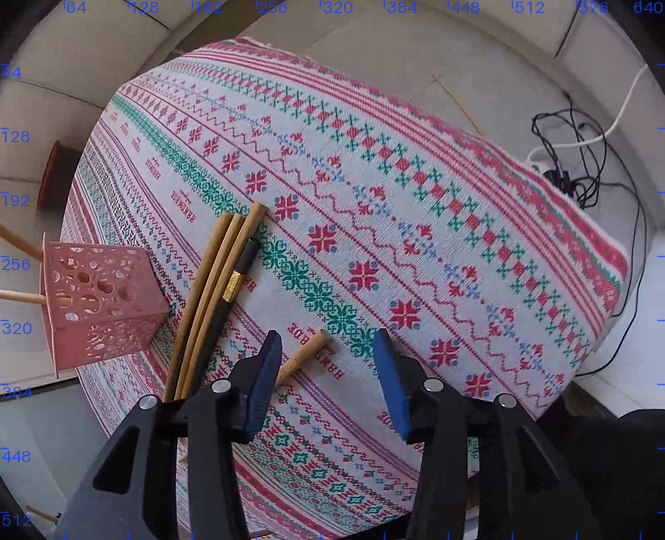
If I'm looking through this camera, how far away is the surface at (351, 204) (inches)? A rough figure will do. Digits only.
5

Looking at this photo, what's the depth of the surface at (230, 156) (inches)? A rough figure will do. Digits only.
6

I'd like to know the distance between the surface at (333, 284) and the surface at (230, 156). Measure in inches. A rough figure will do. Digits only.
4

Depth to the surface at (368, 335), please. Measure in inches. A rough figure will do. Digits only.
5

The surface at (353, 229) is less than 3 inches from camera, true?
No

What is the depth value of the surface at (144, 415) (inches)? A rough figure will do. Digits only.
2

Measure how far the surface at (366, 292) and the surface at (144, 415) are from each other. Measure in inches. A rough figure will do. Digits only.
4

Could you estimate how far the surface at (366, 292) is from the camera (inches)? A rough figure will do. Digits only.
5

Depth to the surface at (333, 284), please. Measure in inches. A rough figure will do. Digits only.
5

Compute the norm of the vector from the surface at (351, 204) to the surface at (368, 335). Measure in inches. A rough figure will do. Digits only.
3

